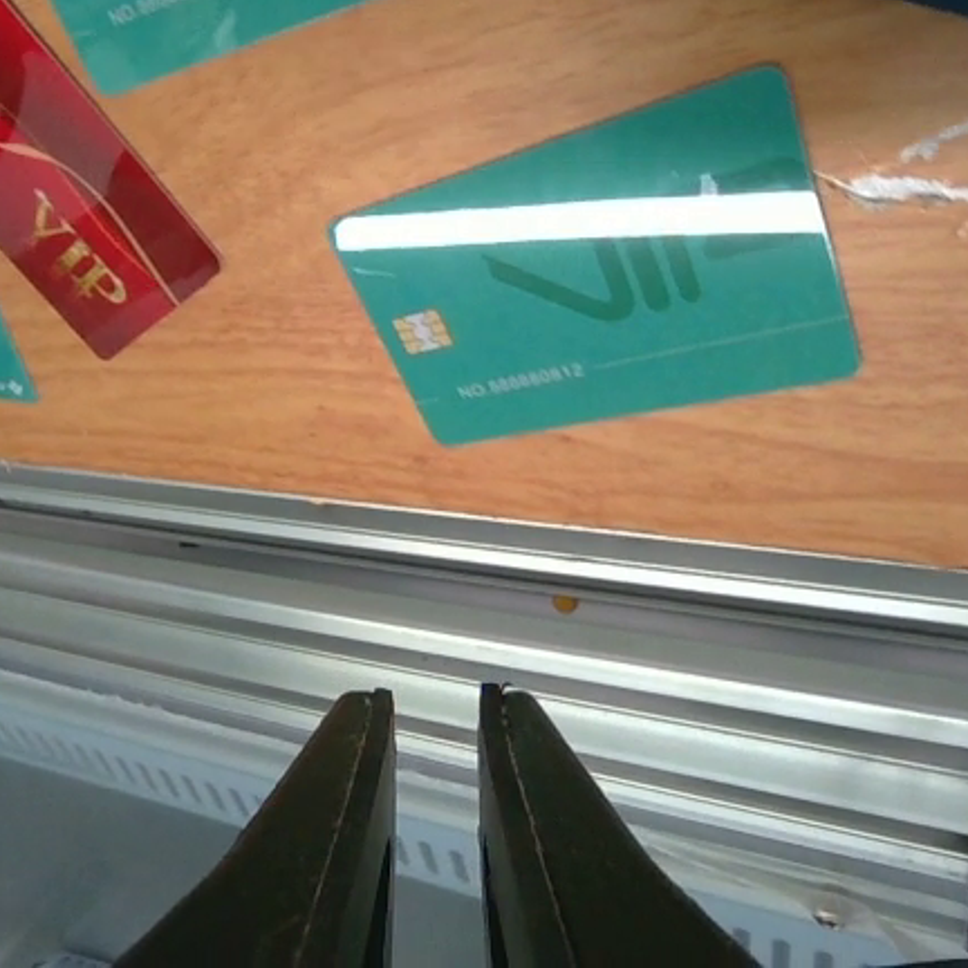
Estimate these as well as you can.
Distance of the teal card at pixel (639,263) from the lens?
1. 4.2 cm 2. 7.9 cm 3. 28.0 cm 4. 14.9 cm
4
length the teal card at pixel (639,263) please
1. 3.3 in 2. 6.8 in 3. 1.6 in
1
